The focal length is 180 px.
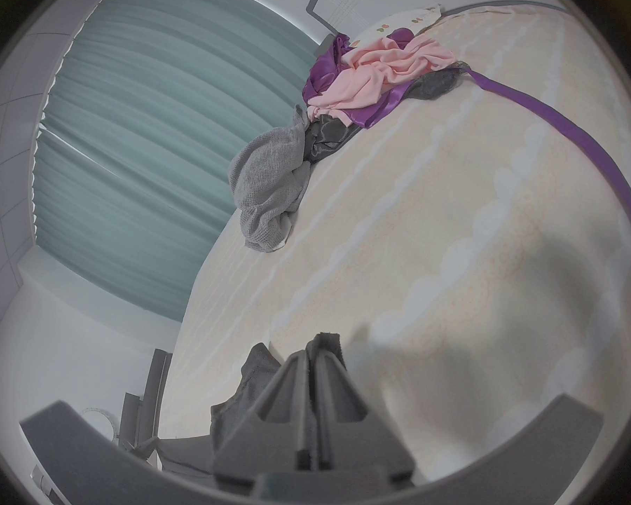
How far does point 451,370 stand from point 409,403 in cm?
2.6

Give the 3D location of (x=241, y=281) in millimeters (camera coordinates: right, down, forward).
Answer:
(-139, 55, 324)

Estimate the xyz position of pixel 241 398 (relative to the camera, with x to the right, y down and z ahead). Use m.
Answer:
(-0.072, 0.144, 0.140)

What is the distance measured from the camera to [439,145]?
0.405ft

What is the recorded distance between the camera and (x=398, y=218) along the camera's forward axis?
0.13 m

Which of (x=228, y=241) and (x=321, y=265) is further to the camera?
(x=228, y=241)

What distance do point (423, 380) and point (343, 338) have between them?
5.7 centimetres

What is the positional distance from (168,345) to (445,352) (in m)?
2.78

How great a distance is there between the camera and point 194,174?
1198mm

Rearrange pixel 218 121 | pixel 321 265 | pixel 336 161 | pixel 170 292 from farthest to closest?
pixel 170 292 → pixel 218 121 → pixel 336 161 → pixel 321 265

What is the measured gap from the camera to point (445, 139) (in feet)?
0.39

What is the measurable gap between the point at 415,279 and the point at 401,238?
0.105ft

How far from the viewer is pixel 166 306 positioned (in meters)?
1.89

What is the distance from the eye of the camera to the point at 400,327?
0.09m

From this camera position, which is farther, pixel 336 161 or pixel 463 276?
pixel 336 161

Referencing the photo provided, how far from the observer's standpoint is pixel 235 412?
0.450 ft

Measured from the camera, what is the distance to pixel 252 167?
27.2 centimetres

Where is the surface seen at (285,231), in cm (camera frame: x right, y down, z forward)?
(-4.4, -3.0, 25.9)

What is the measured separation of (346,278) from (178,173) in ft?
5.34

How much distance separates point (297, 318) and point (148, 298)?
8.846 feet

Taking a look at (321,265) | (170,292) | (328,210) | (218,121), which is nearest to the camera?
(321,265)

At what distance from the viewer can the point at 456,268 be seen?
82mm

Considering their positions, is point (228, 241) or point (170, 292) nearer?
point (228, 241)
